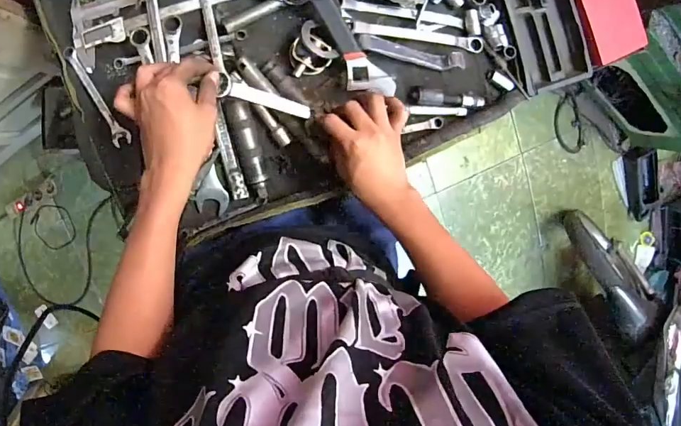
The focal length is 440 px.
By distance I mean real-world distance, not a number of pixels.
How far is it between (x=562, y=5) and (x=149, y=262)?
733 mm

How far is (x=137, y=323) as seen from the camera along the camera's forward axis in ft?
1.176

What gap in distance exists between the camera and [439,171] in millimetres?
1451

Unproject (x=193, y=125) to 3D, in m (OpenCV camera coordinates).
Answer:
(-0.140, -0.084, 0.399)

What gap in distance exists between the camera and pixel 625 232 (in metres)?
1.701

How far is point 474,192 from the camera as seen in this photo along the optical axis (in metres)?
1.480

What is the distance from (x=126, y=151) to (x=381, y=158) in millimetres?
331

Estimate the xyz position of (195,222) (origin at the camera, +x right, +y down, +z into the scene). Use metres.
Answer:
(-0.197, 0.014, 0.576)

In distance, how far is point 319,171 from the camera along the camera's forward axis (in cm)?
58.3

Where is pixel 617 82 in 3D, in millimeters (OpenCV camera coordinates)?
(1077, -475, 1372)

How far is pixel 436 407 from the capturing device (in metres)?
0.236

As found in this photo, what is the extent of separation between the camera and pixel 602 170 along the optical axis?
62.52 inches

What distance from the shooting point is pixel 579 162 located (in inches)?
61.28

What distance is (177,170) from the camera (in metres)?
0.394

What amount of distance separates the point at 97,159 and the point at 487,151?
1.282 m
